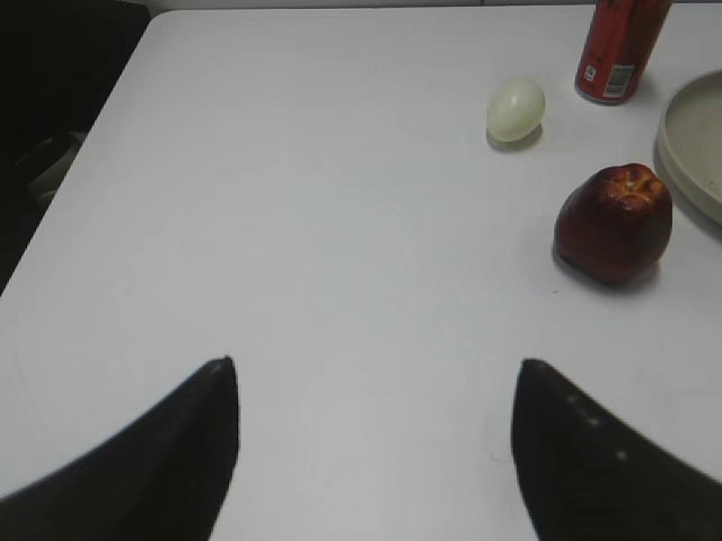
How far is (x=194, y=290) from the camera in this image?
1.351 ft

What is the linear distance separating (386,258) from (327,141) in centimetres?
14.8

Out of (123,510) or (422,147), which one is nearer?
(123,510)

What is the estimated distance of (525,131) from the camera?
47.7 cm

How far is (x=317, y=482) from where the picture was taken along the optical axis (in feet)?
1.06

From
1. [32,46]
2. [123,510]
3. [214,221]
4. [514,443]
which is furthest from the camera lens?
[32,46]

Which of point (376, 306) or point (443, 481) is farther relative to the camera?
point (376, 306)

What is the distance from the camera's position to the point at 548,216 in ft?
1.46

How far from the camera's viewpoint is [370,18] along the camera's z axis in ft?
2.10

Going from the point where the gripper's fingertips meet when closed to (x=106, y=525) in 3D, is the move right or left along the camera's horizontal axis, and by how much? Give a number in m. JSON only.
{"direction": "left", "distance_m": 0.031}

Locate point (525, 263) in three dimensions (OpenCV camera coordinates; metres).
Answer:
(0.121, 0.006, 0.416)

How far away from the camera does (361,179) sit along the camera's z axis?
478 millimetres

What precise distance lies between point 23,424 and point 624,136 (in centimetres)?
51.7

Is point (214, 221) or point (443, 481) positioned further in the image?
point (214, 221)

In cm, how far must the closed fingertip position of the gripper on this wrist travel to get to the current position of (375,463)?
22.8

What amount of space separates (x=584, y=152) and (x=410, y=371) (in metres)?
0.26

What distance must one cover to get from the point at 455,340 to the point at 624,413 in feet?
0.36

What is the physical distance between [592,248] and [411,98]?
0.25 metres

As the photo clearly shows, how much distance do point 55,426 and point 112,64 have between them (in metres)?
0.52

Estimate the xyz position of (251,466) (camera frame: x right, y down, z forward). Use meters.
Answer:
(-0.067, 0.125, 0.330)

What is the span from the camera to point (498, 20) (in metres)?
0.63

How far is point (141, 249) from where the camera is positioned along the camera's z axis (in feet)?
1.44

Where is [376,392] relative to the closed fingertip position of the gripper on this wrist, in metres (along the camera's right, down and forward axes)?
(0.005, 0.056, 0.236)

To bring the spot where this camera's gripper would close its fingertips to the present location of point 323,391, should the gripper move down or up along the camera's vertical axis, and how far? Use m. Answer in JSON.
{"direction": "down", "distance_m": 0.056}

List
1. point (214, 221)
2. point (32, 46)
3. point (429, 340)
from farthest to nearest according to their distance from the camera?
1. point (32, 46)
2. point (214, 221)
3. point (429, 340)

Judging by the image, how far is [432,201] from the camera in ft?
1.51

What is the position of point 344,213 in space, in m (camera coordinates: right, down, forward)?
(-0.016, -0.034, 0.455)
